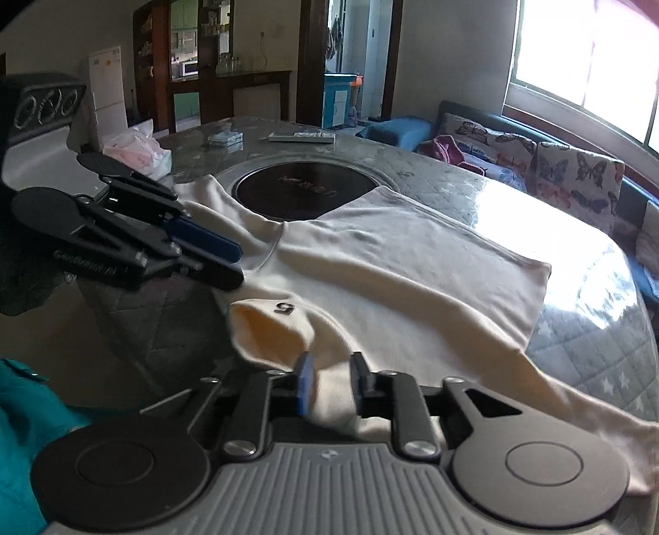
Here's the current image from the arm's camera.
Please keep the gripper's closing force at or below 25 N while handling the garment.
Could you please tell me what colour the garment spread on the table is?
Cream or off-white

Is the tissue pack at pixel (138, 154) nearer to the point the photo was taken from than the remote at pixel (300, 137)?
yes

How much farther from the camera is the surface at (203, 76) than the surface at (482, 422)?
Just about 205.1 centimeters.

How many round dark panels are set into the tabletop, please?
One

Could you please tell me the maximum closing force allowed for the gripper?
The maximum closing force allowed is 25 N.

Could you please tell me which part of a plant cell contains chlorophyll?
The chloroplasts

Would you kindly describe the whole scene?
A cream garment is spread across a shiny, quilted-looking table, with black gripper parts in the foreground. Behind the table there is a blue sofa with patterned cushions beside a bright window. Doorways at the back lead to other rooms, one of which has green cabinets.

